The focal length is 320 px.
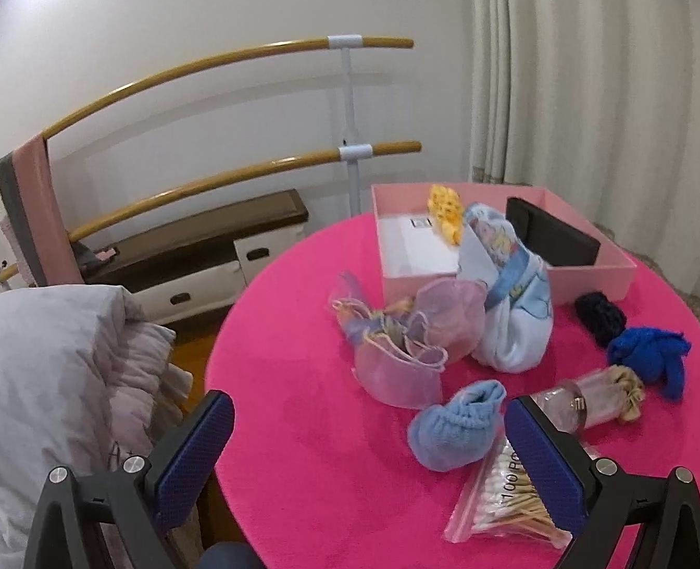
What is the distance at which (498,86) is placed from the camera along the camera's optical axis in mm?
1222

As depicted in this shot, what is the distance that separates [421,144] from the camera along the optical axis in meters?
1.400

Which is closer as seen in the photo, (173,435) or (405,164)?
(173,435)

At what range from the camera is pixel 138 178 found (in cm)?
126.5

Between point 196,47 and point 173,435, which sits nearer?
point 173,435

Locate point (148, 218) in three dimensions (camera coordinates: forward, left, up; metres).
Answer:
(1.384, 0.997, 0.338)

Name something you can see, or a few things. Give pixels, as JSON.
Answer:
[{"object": "black case", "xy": [548, 239]}, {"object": "ballet barre", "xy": [207, 64]}, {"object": "grey quilt", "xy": [27, 382]}, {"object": "beige scrunchie", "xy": [631, 391]}, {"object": "round pink table", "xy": [324, 486]}, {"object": "pink box", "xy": [595, 283]}]

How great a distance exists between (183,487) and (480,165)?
5.553 feet

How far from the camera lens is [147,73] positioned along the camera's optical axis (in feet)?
3.281

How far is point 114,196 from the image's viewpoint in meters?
1.267

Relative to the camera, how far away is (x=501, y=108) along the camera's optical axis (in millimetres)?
1276

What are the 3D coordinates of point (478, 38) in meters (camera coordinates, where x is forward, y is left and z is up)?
(1.109, -0.575, 1.146)

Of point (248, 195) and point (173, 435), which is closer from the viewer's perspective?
point (173, 435)

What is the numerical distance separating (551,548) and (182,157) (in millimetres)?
1648

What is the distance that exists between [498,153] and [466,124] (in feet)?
0.699

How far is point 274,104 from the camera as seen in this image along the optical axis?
1.240 metres

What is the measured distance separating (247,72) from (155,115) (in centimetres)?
44.9

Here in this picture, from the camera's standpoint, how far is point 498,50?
1.125 metres
